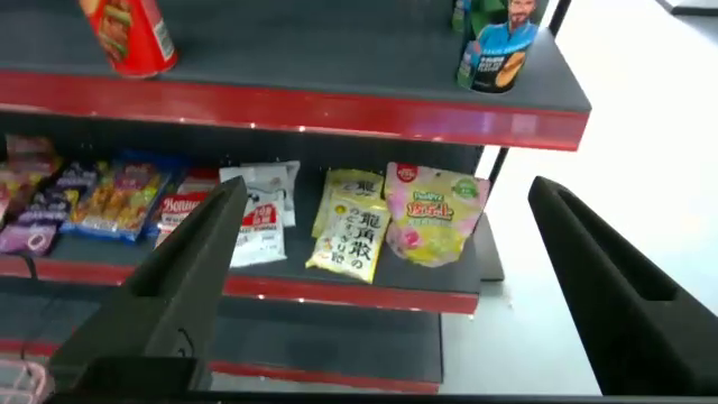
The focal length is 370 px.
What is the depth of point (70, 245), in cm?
74.1
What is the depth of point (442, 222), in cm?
65.7
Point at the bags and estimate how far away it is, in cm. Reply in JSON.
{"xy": [355, 230], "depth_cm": 75.0}
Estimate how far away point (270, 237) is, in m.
0.735
